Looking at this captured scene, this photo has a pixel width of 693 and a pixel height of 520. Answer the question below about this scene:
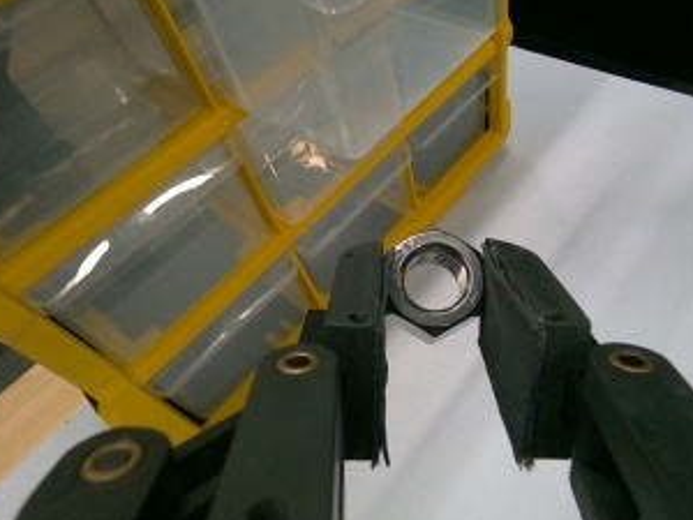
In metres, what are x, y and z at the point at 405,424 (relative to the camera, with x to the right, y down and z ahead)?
(0.042, 0.116, 0.354)

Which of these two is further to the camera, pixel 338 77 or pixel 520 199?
pixel 520 199

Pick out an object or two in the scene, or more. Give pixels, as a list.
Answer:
- shiny steel hex nut (435, 287)

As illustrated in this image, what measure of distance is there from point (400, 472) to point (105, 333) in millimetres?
204

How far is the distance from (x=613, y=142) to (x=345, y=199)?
288mm

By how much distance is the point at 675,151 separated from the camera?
43.5 cm

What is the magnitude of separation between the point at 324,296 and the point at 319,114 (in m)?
0.221

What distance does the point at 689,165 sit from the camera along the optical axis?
0.423 metres

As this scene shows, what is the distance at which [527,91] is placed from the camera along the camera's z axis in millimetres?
527

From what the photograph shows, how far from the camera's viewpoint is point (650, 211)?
406 millimetres

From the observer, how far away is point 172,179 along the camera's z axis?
9.67 inches

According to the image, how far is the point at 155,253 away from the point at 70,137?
0.242 feet

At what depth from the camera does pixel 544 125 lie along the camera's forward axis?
49.1cm

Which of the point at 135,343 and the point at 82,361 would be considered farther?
the point at 135,343

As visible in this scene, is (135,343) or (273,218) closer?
(135,343)

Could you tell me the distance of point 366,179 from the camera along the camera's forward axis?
35.3cm

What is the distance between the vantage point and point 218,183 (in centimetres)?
26.3

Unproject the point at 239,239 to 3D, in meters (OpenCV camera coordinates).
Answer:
(-0.063, -0.012, 0.304)
